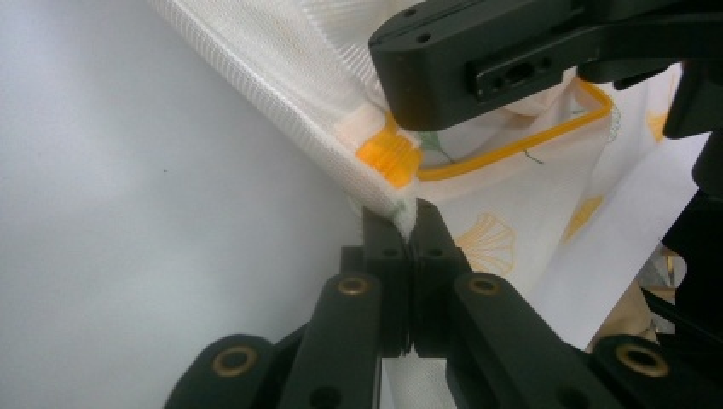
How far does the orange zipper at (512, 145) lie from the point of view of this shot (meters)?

around 0.179m

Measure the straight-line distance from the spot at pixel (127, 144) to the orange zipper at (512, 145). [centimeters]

around 16.1cm

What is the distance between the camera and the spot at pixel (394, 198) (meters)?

around 0.100m

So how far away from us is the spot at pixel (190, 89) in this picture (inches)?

around 5.2in

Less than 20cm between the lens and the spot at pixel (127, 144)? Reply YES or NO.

YES

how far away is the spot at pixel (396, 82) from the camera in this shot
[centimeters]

around 8.7cm

